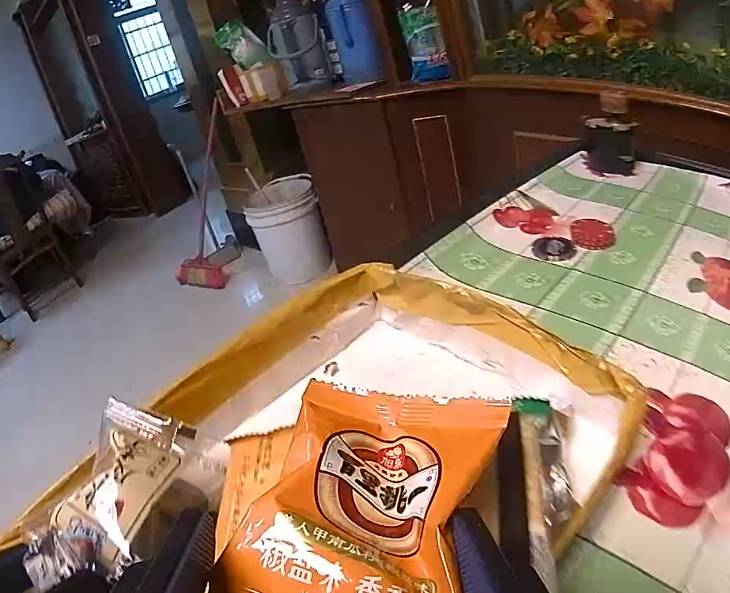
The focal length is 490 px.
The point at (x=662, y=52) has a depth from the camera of 92.4 centimeters.
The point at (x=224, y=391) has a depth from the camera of 25.3 centimeters.
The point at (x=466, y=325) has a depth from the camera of 26.5 centimeters.
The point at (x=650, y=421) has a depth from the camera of 21.3 centimeters.
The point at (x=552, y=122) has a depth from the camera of 118.2 centimeters.
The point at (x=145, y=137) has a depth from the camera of 331.7 centimeters.
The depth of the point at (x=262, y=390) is 27.0 centimeters.
